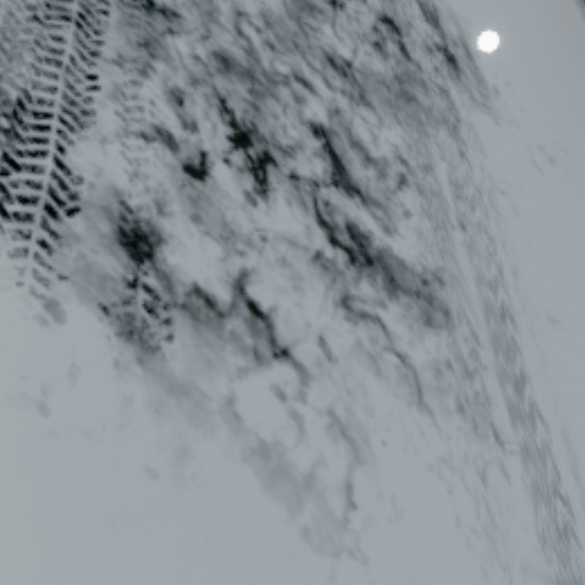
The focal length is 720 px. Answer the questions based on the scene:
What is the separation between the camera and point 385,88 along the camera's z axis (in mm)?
4891

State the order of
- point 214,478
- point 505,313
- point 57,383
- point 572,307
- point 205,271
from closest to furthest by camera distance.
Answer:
point 57,383 → point 214,478 → point 205,271 → point 505,313 → point 572,307

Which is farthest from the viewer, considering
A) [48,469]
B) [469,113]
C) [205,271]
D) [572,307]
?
[469,113]

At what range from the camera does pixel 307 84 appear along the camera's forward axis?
13.5 feet

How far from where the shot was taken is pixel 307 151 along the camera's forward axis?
3.75 metres

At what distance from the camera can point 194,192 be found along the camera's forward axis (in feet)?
9.59

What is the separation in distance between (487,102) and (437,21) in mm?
825

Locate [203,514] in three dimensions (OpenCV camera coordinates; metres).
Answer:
(-0.29, 0.70, 2.21)

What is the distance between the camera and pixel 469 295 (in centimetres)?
432

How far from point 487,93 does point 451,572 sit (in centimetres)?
454

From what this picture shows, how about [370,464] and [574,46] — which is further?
[574,46]

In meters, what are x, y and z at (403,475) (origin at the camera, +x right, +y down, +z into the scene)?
(0.44, 0.76, 3.07)

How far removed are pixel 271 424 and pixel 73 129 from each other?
4.26 feet

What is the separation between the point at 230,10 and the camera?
3.89m

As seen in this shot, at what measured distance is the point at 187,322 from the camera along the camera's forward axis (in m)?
2.55

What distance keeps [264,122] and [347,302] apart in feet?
3.23

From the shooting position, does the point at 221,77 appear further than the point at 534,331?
No

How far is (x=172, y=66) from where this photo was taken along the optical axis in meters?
3.23

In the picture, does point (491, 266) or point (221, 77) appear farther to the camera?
point (491, 266)

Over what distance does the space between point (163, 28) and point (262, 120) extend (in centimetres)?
64

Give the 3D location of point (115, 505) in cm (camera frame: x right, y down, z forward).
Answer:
(-51, 61, 198)

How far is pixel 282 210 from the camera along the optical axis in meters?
3.35

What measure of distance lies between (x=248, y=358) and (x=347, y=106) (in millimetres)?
2173
